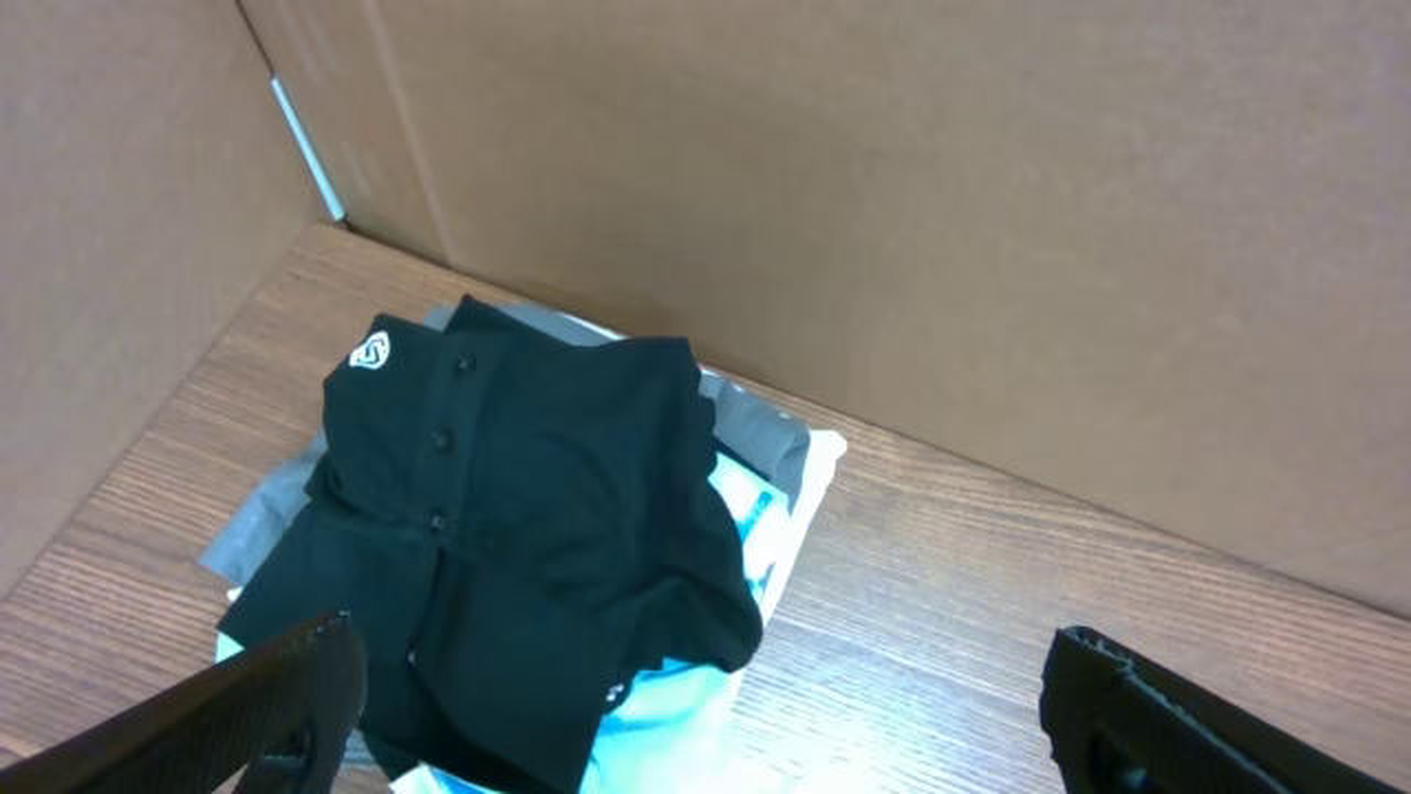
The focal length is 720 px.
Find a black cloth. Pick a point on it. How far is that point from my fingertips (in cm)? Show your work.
Where the fingertips would meet: pixel (701, 652), depth ~ 9.5 cm
Black cloth: pixel (512, 530), depth ~ 33.3 cm
Ahead = object depth - fingertip depth = 33.3 - 9.5 = 23.8 cm
Right of the fingertips ~ -9.0 cm
Down from the fingertips ~ 2.7 cm
Straight-line distance = sqrt(ahead**2 + right**2 + down**2) = sqrt(23.8**2 + (-9.0)**2 + 2.7**2) = 25.6 cm
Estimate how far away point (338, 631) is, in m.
0.090
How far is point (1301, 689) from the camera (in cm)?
51.0
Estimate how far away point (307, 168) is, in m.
0.546
